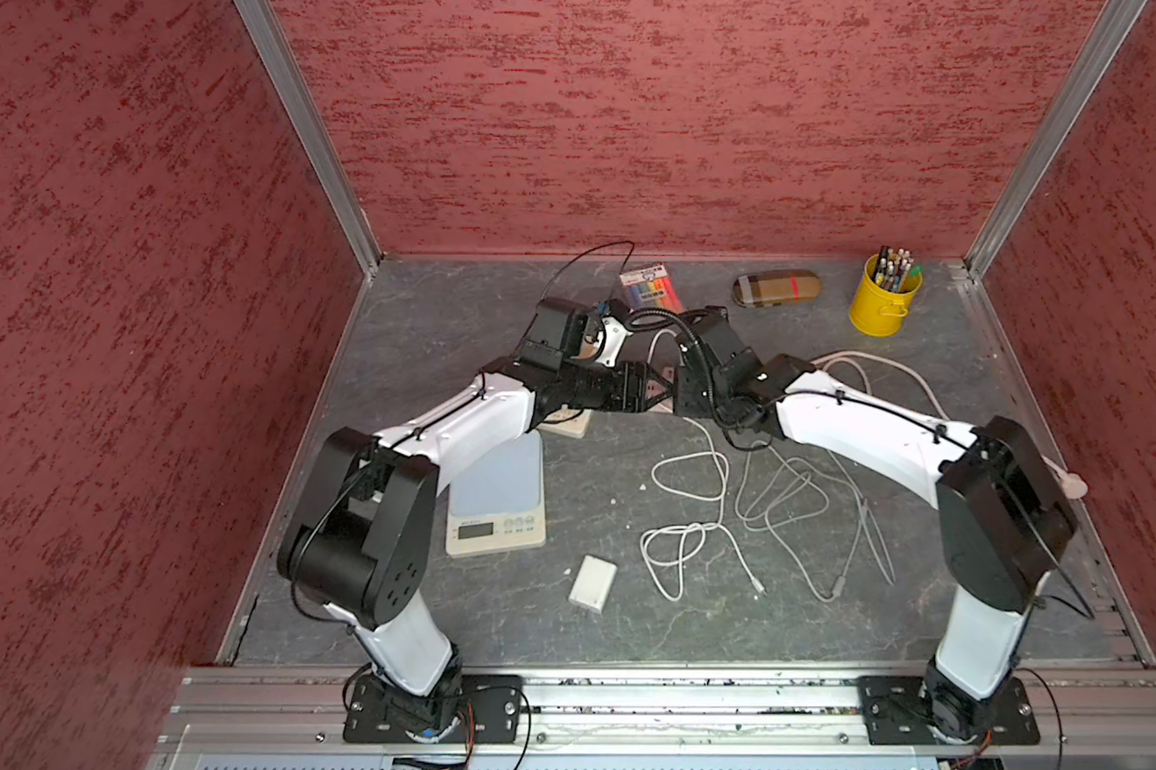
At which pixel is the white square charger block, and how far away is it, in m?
(591, 589), 0.825 m
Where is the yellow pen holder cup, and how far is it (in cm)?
(886, 286), 102.2 cm
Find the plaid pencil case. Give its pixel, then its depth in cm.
(789, 286), 114.5 cm
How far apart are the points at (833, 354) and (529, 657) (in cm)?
65.9
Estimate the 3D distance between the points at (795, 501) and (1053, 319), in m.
0.54
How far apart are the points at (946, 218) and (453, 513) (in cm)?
100.1
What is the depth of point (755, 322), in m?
1.14
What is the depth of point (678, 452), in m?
0.98
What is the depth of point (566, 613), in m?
0.82
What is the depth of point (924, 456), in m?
0.51
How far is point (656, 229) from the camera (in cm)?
121.0
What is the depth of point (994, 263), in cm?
123.4
